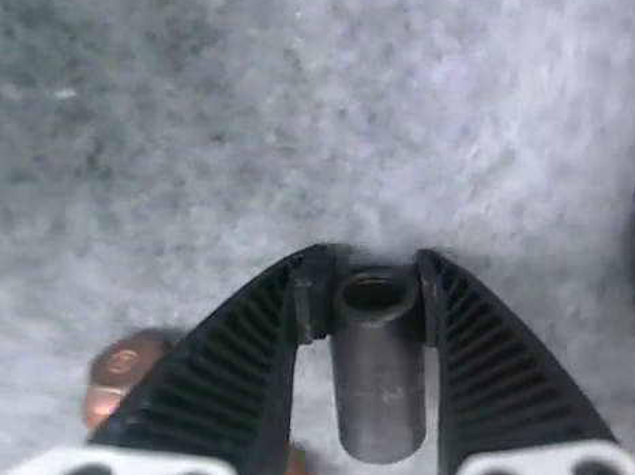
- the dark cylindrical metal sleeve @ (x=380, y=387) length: 3.8cm
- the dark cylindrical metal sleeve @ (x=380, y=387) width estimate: 1.7cm
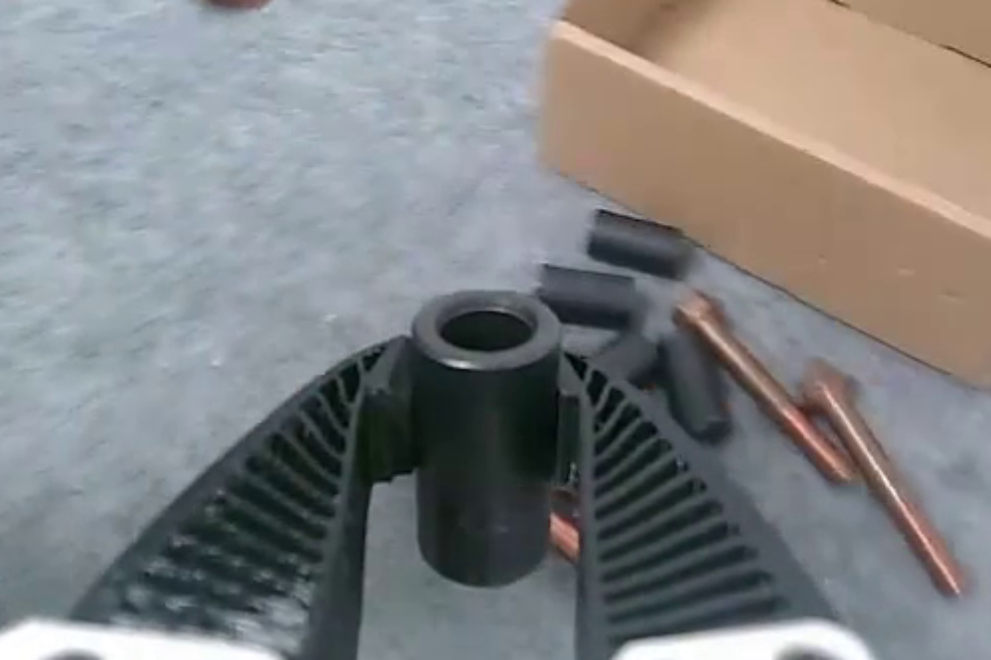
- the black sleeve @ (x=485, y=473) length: 4.4cm
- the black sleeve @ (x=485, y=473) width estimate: 2.0cm
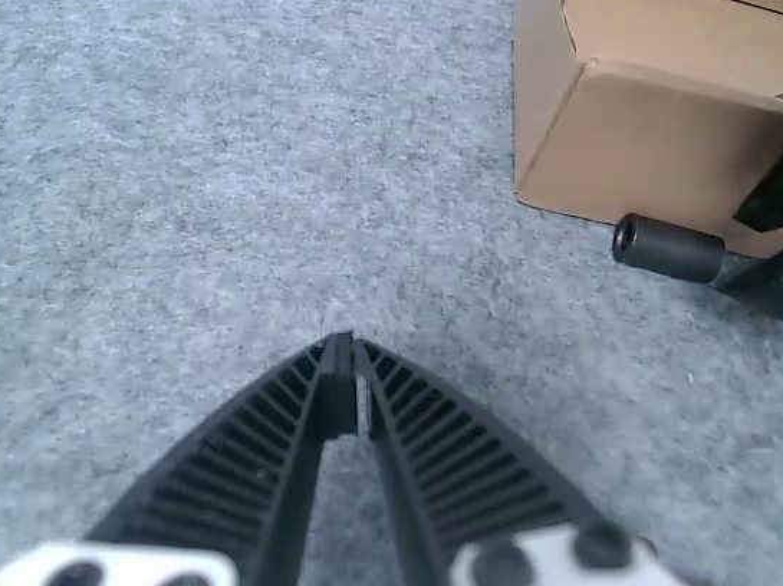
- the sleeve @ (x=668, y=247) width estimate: 1.7cm
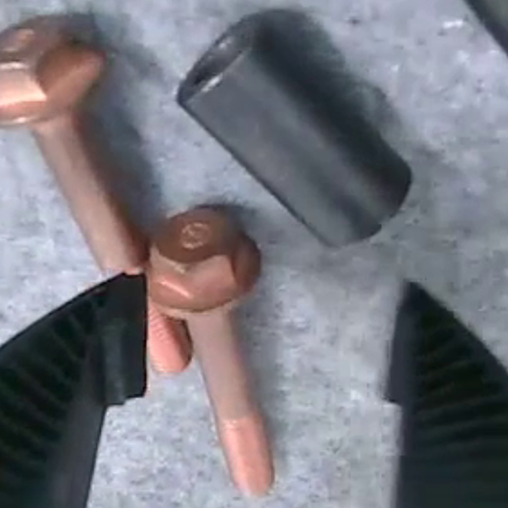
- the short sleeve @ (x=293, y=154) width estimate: 1.9cm
